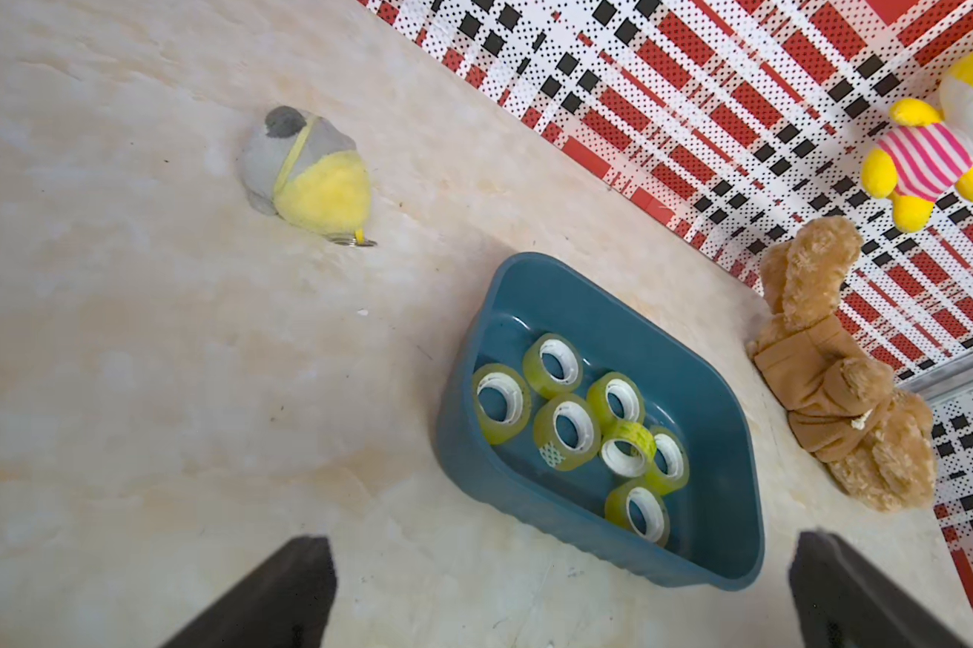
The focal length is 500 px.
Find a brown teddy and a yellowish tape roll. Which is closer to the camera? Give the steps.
Brown teddy: pixel (862, 423), depth ≈ 51.2 cm
Yellowish tape roll: pixel (630, 494), depth ≈ 36.9 cm
Depths: 36.9 < 51.2
Closer to the camera: yellowish tape roll
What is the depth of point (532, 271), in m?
0.37
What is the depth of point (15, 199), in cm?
24.8
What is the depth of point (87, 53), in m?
0.31
